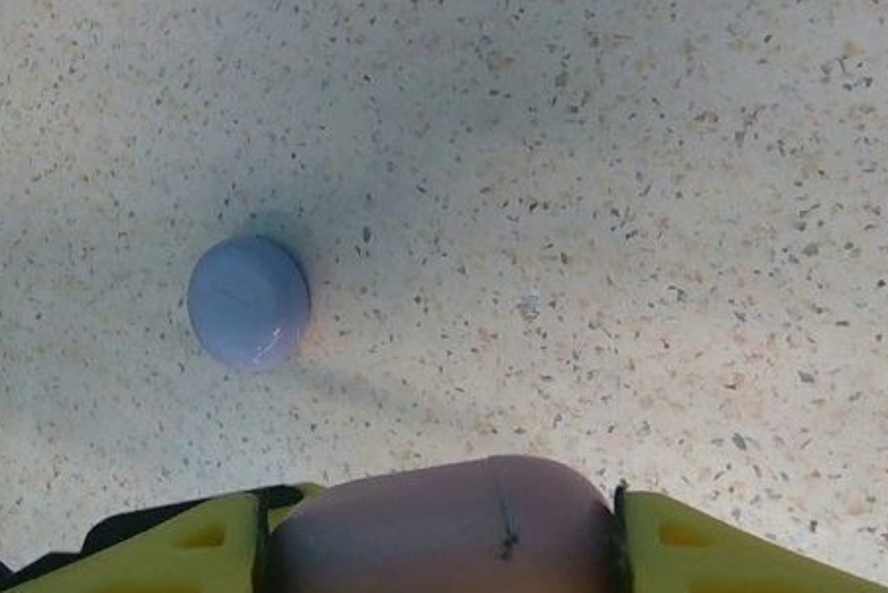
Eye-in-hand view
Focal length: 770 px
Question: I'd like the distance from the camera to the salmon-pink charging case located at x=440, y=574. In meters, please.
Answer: around 0.077m

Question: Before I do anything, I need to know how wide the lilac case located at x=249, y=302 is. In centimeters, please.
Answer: around 4.7cm

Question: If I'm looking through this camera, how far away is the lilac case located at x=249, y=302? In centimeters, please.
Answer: around 27.3cm

